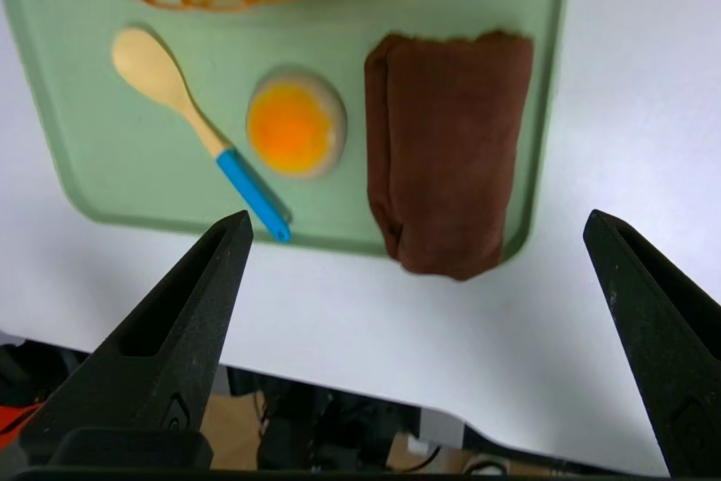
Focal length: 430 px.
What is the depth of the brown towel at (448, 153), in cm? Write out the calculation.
Physical size ≈ 12.5 cm
Endpoints: (448, 41), (448, 275)
Size in the image = 275 − 41 = 234 px
Depth = focal length × physical size / size in the image = 430 × 12.5 / 234 = 23.0 cm
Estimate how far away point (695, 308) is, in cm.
8.3
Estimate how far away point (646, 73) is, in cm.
23.2
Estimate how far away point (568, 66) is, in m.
0.241
